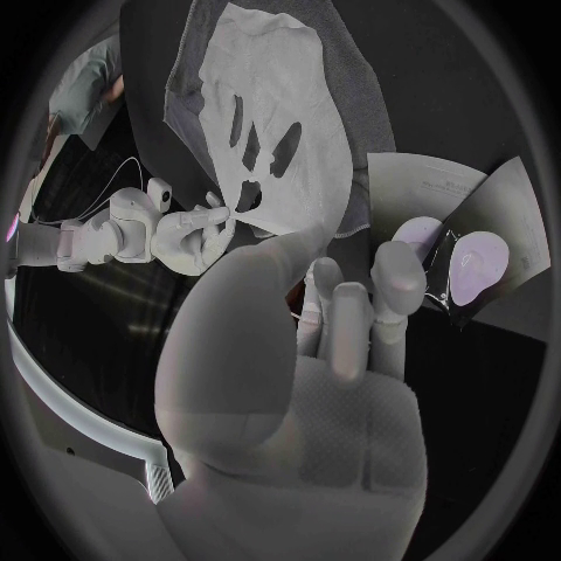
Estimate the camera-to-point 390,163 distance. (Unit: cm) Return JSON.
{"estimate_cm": 10.6}

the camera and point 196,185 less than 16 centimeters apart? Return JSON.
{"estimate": false}

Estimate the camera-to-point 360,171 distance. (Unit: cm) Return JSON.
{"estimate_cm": 13.1}

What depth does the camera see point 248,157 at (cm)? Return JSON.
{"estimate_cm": 19.0}

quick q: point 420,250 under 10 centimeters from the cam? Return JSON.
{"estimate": false}

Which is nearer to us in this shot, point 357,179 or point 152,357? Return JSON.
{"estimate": "point 357,179"}

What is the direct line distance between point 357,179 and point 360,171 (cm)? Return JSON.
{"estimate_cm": 0.9}

